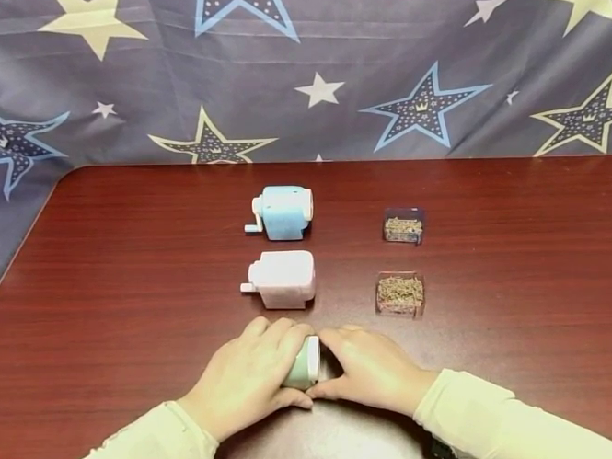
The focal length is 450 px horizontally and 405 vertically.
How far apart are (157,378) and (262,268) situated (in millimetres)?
184

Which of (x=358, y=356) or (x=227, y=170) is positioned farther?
(x=227, y=170)

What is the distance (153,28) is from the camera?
559mm

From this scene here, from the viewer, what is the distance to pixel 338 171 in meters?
0.76

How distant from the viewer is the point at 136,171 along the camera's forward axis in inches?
31.24

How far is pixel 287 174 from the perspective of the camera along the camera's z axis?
77.3cm

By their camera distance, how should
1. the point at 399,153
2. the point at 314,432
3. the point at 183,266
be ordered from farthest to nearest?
the point at 399,153 > the point at 183,266 > the point at 314,432

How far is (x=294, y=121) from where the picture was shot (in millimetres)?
654

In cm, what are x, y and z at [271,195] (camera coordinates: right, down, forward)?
(-4.5, -5.1, 60.6)

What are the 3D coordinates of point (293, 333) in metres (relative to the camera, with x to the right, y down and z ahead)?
(-0.011, 0.116, 0.464)

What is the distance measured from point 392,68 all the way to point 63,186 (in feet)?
1.90

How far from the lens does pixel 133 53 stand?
590mm

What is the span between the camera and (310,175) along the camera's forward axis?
0.76 m

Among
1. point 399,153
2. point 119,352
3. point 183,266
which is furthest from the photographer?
point 399,153

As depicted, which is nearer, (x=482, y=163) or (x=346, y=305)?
(x=346, y=305)

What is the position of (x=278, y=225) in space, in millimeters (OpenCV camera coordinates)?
(-37, -7, 622)

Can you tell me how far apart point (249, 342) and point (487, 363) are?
11.18 inches

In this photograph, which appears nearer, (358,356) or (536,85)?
(358,356)

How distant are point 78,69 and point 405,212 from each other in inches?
19.67

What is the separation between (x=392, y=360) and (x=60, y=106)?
0.59 metres

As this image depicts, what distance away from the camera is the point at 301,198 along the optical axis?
605 millimetres

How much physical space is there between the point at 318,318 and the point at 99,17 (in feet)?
1.58

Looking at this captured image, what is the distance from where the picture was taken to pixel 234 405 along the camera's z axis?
0.42 m
